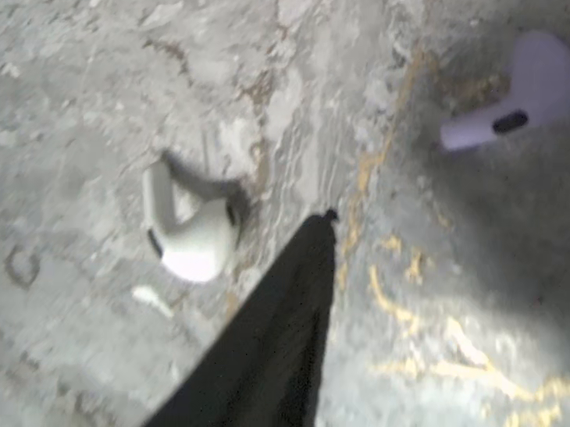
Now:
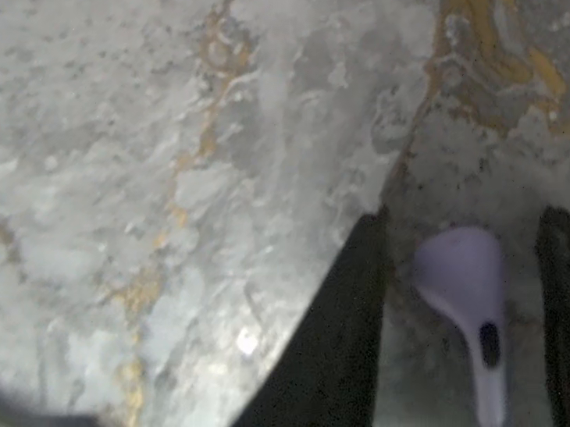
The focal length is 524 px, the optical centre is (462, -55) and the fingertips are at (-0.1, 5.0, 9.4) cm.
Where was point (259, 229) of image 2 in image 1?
[336, 36]
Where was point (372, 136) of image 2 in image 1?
out of view
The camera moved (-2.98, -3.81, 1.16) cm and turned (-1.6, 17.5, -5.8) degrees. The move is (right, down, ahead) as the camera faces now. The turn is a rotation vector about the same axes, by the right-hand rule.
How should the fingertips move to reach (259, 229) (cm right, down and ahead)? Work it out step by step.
In image 1: (336, 36)
Lens distortion: small
Corrected for the turn = (336, 36) rotated by (1.6, -17.5, 5.8) degrees = (139, 9)
Shift in y = 9 − 229 = -220 px
Pixels from centre = 9 − (-55) = 64 px
Depth = (focal length × move down − pixels from centre × move ahead) / shift = (524 × (-3.81) − 64 × 1.16) / (-220) = (-1996.44 − 74.24) / (-220) = -2070.68 / (-220) = 9.4 cm
Right of the camera ≈ -3.6 cm
Down from the camera ≈ 4.8 cm
From the fingertips = (right, down, depth) − fingertips = (-3.6, 4.8, 9.4) − (-0.1, 5.0, 9.4) = (-3.5, -0.2, 0.0) cm
Between the fingers? maybe
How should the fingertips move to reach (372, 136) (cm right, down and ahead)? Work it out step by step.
In image 1: out of view, so can't triangulate
Estimated depth ≈ 10.0 cm
Right of the camera ≈ -1.7 cm
Down from the camera ≈ 3.4 cm
From the fingertips = (right, down, depth) − fingertips = (-1.7, 3.4, 10.0) − (-0.1, 5.0, 9.4) = (-1.6, -1.6, 0.6) cm
Between the fingers? maybe
